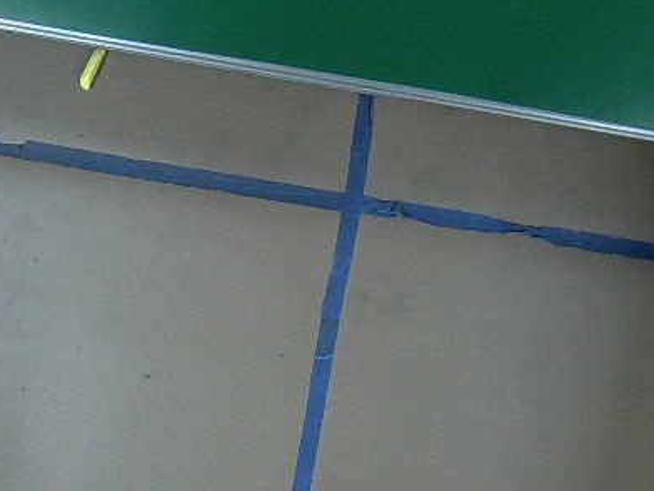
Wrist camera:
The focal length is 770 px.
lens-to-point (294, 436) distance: 43.2 centimetres
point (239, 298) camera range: 42.4 centimetres
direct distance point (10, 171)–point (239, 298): 14.1 centimetres
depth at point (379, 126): 42.7 centimetres
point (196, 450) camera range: 42.7 centimetres
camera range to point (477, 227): 43.5 centimetres
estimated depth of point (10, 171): 40.7 centimetres
